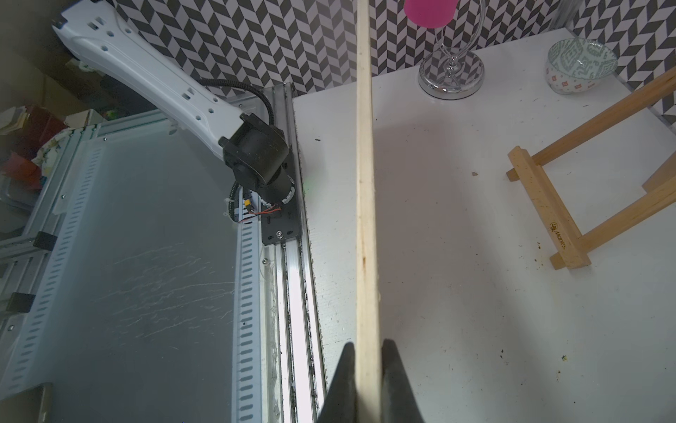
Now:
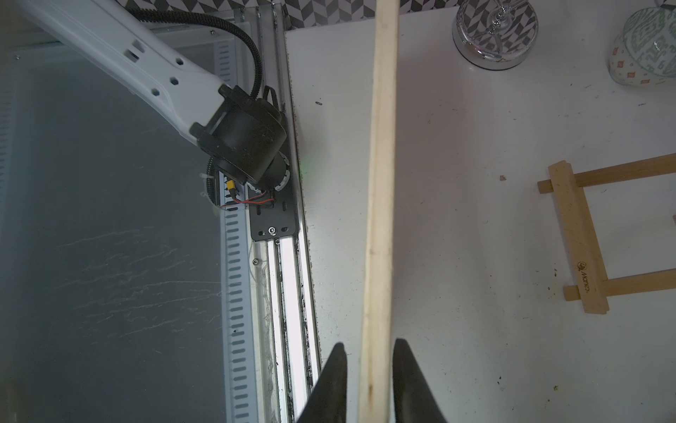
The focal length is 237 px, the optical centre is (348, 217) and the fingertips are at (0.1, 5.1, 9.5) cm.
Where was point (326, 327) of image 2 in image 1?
[327, 314]
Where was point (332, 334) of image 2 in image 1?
[332, 320]
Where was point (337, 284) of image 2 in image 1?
[336, 276]
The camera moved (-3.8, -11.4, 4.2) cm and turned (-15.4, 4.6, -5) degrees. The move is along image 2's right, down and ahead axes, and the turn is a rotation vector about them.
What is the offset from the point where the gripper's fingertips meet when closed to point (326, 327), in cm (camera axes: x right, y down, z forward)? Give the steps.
Match in image 1: (327, 314)
Lens distortion: small
Corrected for the turn = (327, 314) rotated by (15.4, -4.6, 5) degrees = (304, 243)
Shift in y = 243 - 327 = -84 px
Pixels from centre = 243 - 217 = 26 px
Depth = (focal length * move down - pixels from centre * move ahead) / shift = (237 * (-11.4) - 26 * 4.2) / (-84) = (-2701.8 - 109.2) / (-84) = -2811 / (-84) = 33.5 cm
Right of the camera ~ -3.0 cm
Down from the camera ~ 14.4 cm
From the fingertips = (right, down, depth) - fingertips = (-3.0, 14.4, 33.5) - (0.1, 5.1, 9.5) = (-3.1, 9.3, 24.0) cm
Is that point where the fingertips would close? no
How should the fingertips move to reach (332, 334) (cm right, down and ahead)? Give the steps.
Match in image 1: (332, 320)
Lens distortion: small
Corrected for the turn = (332, 320) rotated by (15.4, -4.6, 5) degrees = (309, 249)
Shift in y = 249 - 334 = -85 px
Pixels from centre = 249 - 217 = 32 px
Depth = (focal length * move down - pixels from centre * move ahead) / shift = (237 * (-11.4) - 32 * 4.2) / (-85) = (-2701.8 - 134.4) / (-85) = -2836.2 / (-85) = 33.4 cm
Right of the camera ~ -2.2 cm
Down from the camera ~ 15.3 cm
From the fingertips = (right, down, depth) - fingertips = (-2.2, 15.3, 33.4) - (0.1, 5.1, 9.5) = (-2.3, 10.2, 23.9) cm
Is that point where the fingertips would close? no
